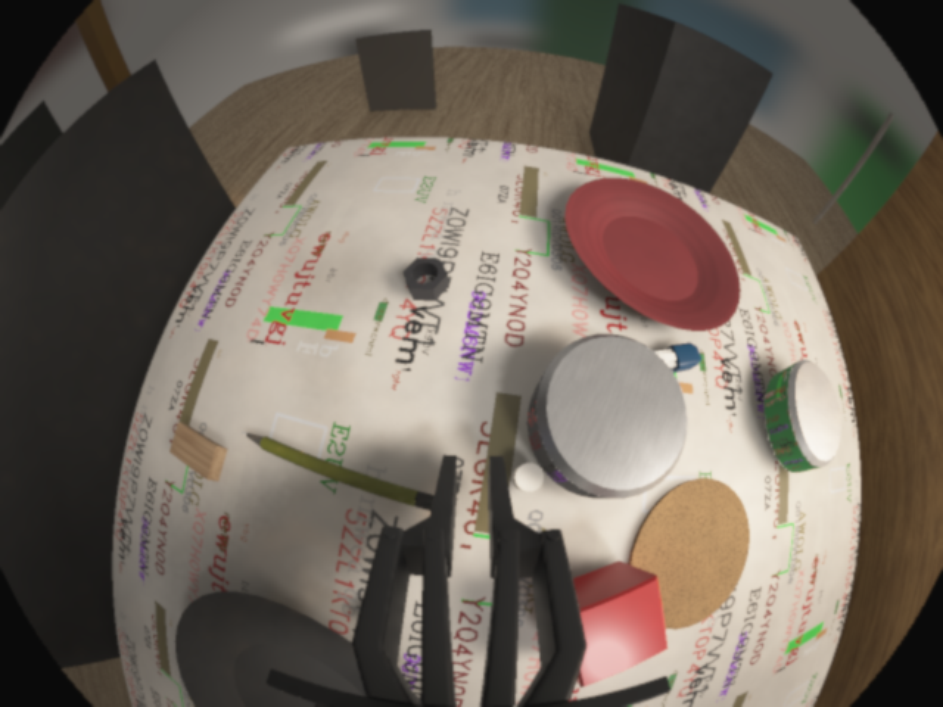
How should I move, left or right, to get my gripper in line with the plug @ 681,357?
Right, that's it.
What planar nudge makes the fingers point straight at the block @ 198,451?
The move is 17.8cm left and 1.1cm down.
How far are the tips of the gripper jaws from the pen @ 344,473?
Around 6.9cm to the pen @ 344,473.
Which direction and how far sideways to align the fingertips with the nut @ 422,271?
Around 3.5cm left.
